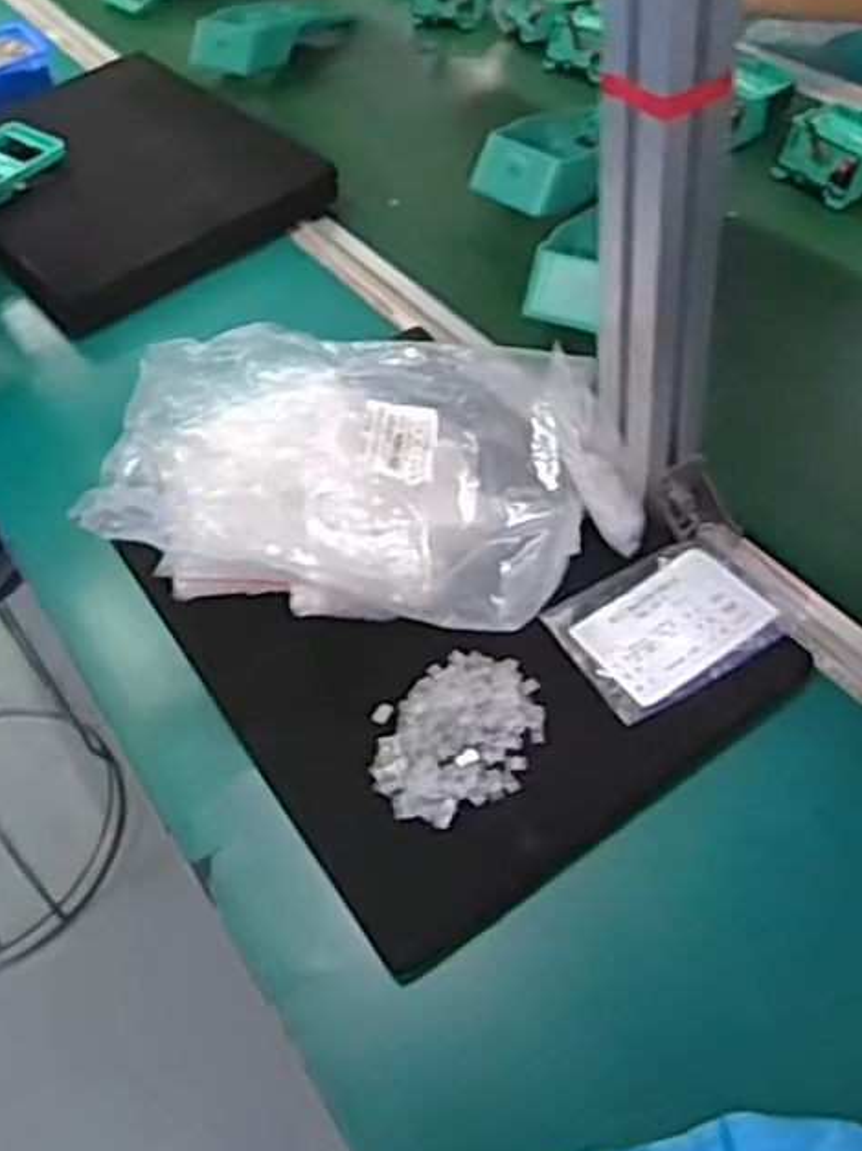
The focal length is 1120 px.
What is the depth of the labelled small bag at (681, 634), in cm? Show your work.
Edges: (582, 673), (749, 579)
Physical span ≈ 9.9 cm
Span in pixels = √((749 − 582)² + (673 − 579)²) = 192 px
Depth = focal length × physical span / span in pixels = 1120 × 9.9 / 192 = 57.8 cm
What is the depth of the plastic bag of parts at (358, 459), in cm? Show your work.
Edges: (101, 466), (643, 520)
Physical span ≈ 30.4 cm
Span in pixels = √((643 − 101)² + (520 − 466)²) = 545 px
Depth = focal length × physical span / span in pixels = 1120 × 30.4 / 545 = 62.5 cm
